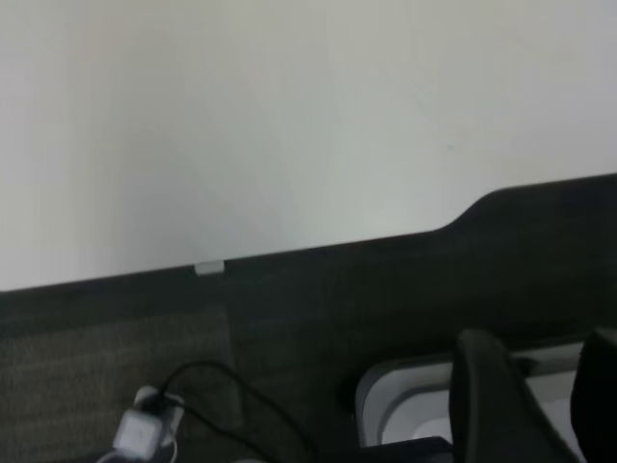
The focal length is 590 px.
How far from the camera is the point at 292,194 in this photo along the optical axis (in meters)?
0.465

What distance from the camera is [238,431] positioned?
1438 millimetres

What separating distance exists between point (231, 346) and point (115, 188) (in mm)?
1030

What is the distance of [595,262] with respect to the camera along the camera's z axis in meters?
1.515

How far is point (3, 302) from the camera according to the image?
4.645 feet

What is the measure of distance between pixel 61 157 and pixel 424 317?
1152 mm

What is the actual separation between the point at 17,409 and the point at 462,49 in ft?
4.459

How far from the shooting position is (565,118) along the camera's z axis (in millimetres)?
476

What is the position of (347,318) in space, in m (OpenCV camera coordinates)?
(0.081, 0.200, 1.466)

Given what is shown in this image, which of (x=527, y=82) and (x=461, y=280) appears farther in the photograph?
(x=461, y=280)

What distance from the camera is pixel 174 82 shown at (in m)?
0.465

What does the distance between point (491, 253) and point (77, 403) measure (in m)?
1.073

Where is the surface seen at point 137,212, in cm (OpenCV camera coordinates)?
(-13.8, -2.0, 46.1)

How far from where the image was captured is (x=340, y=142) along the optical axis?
18.45 inches

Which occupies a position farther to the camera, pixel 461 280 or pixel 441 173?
pixel 461 280

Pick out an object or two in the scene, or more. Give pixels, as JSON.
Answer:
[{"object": "white plug", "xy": [146, 428]}]

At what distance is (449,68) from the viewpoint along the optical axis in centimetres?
47.4

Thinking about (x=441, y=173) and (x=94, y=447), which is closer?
(x=441, y=173)
